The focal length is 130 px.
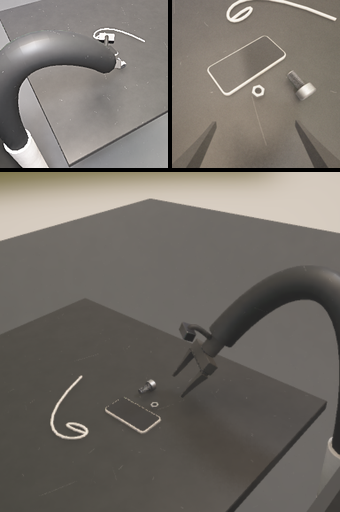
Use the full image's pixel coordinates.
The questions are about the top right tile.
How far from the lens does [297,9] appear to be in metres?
0.33

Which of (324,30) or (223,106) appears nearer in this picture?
(223,106)

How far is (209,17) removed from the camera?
31.3 cm

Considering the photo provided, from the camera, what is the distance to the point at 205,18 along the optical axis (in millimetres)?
311

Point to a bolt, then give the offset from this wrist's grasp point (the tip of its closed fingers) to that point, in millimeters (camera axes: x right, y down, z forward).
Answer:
(299, 85), offset (73, -42, 69)

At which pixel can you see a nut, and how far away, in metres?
[259,88], 0.225 metres

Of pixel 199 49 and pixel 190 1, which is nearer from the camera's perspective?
pixel 199 49

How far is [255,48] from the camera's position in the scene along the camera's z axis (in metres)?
0.26

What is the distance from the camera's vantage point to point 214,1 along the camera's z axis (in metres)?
0.34

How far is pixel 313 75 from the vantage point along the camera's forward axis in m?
0.24

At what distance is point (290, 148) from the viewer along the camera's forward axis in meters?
0.19

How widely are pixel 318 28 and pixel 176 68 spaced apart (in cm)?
32.1

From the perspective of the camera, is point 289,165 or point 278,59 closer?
point 289,165

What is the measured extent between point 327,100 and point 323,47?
0.399ft

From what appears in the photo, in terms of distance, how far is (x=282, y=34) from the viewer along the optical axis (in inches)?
11.42

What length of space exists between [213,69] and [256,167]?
0.17 metres

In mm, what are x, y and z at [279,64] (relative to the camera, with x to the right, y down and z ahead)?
(47, -38, 254)

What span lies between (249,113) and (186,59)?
16.9 centimetres

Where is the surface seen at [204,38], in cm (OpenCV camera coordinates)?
(-11.5, -10.1, 28.3)

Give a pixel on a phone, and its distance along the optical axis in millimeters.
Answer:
(245, 64), 244 millimeters
